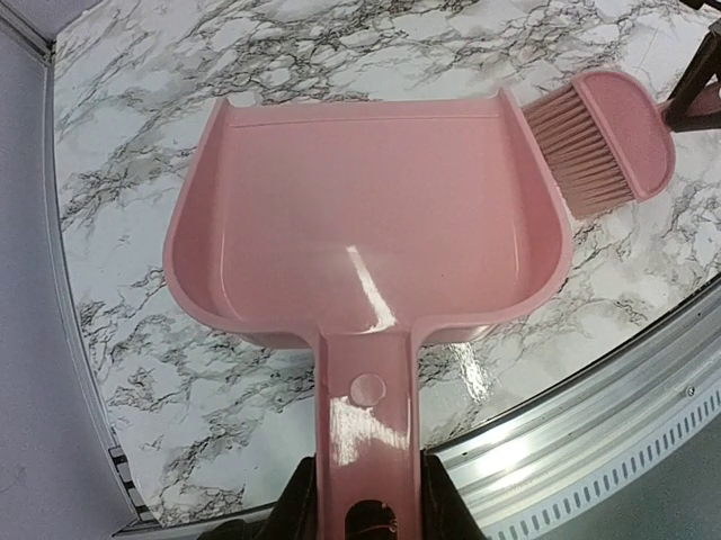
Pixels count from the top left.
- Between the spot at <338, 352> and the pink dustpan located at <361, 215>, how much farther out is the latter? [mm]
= 54
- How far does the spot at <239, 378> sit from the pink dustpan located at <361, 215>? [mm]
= 213
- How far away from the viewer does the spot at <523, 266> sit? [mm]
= 137
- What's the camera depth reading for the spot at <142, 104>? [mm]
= 340
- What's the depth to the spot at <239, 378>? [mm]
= 300
